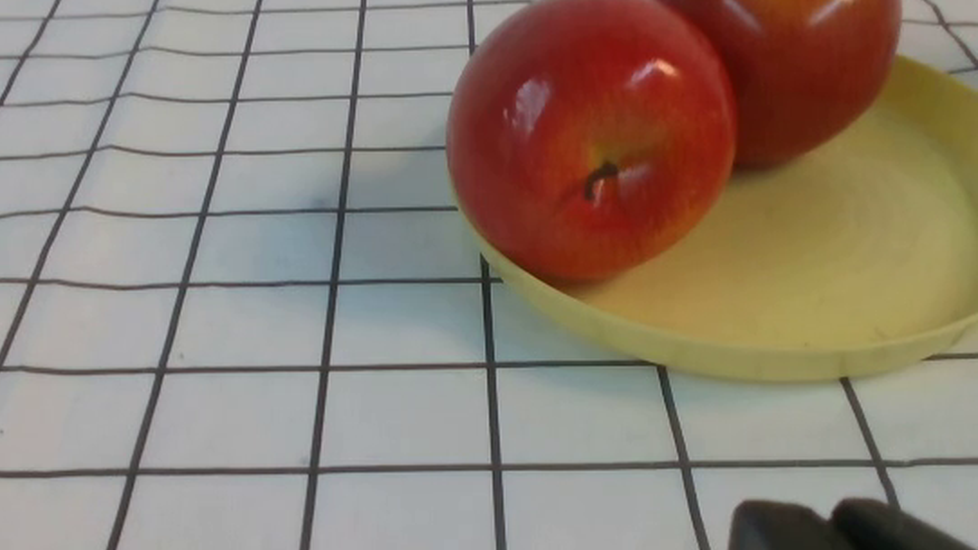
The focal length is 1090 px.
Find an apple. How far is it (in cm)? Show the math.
Location: (590, 130)
Opposite edges: (484, 237), (694, 28)
Apparent size = √((694 - 484)² + (237 - 28)²) = 296 px
Real size ≈ 8.0 cm
Depth = focal length · real size / apparent size = 1090 · 8.0 / 296 = 29.5 cm
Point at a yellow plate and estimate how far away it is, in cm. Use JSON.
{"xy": [830, 264], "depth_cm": 33.7}
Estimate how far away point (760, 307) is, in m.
0.33
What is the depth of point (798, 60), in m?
0.32
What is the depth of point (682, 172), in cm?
29.4
